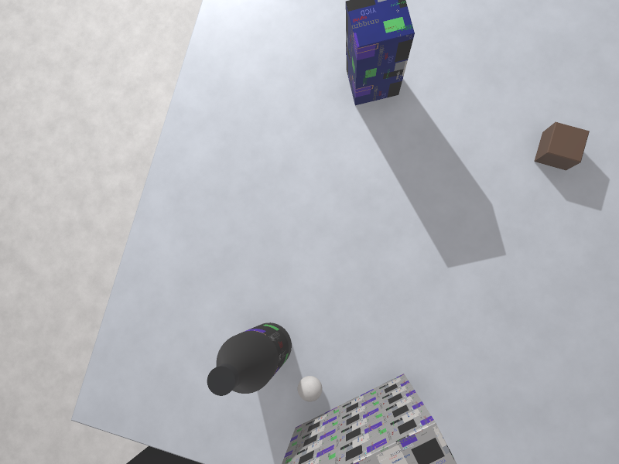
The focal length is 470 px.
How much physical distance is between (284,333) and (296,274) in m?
0.104

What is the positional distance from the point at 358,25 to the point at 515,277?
1.527 feet

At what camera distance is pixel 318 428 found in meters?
0.687

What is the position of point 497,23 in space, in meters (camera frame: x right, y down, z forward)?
(0.330, -0.366, 0.818)

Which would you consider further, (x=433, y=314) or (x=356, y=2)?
(x=433, y=314)

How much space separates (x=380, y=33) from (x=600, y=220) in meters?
0.476

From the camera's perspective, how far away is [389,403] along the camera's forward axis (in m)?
0.636

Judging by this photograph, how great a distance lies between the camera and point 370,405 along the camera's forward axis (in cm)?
67.2

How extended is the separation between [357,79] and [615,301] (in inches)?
21.41

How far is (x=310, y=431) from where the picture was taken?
691 mm

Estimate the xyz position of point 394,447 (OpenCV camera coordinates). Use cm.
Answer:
(8.8, 22.4, 48.6)

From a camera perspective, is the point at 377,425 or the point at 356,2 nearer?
the point at 377,425

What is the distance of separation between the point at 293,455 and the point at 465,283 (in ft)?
1.250

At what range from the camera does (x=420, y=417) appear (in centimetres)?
52.0

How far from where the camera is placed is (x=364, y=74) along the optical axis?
0.708m

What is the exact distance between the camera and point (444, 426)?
74.7cm

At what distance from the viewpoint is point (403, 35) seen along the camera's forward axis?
0.620 metres

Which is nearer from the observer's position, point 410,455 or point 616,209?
point 410,455

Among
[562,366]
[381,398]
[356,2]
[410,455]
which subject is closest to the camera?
[410,455]

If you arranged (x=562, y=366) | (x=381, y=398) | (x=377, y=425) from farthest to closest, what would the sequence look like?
1. (x=562, y=366)
2. (x=381, y=398)
3. (x=377, y=425)

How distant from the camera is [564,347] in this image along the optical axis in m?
0.746

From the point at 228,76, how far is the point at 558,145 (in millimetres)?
569

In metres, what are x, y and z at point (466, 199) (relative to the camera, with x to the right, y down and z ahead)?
(0.264, -0.055, 0.787)
